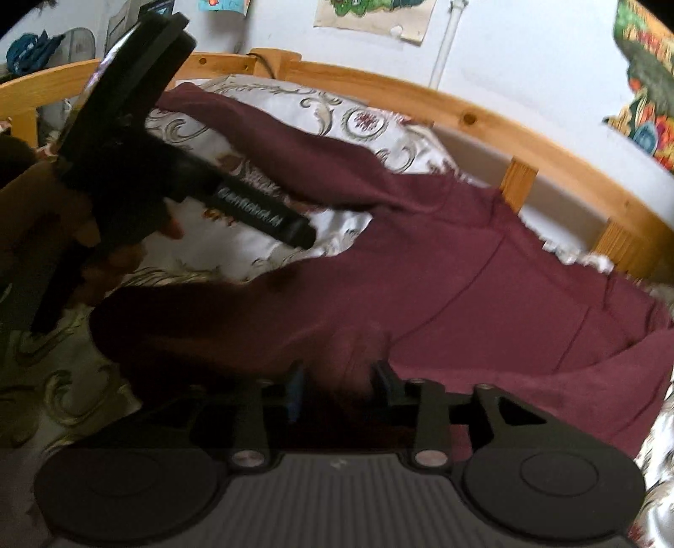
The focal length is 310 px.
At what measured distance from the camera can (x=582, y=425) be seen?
0.18 m

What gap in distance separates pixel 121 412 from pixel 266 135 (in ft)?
1.04

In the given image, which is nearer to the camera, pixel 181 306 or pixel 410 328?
pixel 181 306

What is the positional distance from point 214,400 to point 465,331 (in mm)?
217

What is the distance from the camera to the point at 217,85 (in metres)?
0.37

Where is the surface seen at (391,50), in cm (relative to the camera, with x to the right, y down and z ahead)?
(9.7, -45.6, 45.1)

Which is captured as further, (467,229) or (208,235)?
(467,229)

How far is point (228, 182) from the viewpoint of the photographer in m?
0.14

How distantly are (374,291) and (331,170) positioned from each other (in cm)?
16.8

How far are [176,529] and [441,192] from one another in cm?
42.6

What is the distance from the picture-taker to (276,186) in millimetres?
341

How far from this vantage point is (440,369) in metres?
0.22

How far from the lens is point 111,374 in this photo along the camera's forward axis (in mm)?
165

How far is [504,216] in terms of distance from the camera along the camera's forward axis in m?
0.37

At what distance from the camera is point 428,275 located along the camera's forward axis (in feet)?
0.93

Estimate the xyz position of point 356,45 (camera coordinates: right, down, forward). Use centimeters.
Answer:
(3.3, -49.1, 47.6)

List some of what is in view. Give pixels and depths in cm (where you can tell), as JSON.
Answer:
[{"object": "maroon garment", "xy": [442, 274], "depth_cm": 28.5}, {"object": "posters", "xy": [374, 16]}]

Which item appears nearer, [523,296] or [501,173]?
[523,296]
